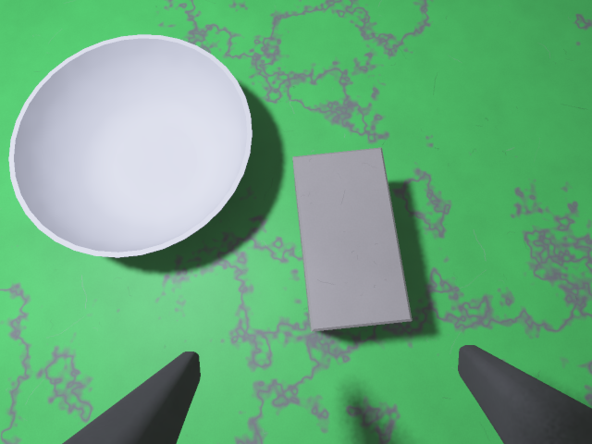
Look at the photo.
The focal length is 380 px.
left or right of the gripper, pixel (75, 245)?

Left.

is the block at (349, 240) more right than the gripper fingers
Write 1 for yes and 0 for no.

1

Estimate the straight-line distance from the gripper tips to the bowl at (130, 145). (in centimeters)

The bowl at (130, 145) is 22.8 centimeters away.

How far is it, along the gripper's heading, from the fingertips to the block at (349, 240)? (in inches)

Roughly 3.5 inches.

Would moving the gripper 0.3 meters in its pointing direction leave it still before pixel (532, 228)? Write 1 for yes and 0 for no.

0

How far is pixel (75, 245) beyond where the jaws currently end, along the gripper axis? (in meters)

Roughly 0.104 meters ahead of the tips.

